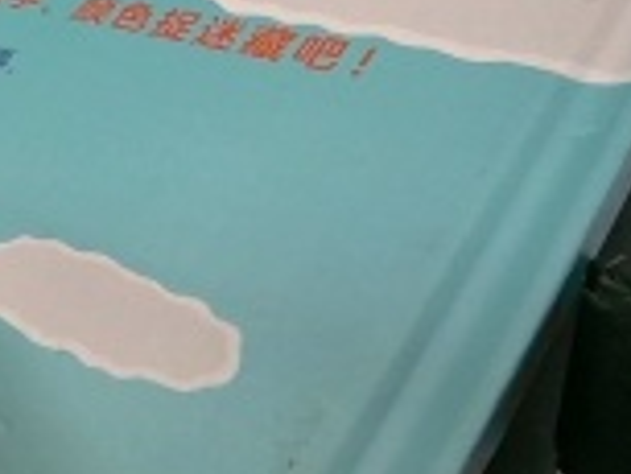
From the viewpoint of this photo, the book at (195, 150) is 12.3 cm away.
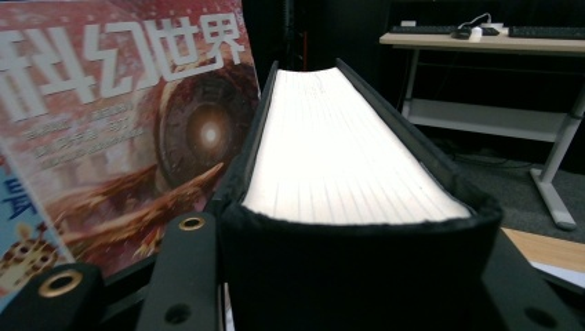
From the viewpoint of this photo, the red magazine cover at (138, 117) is 19.7 cm away.
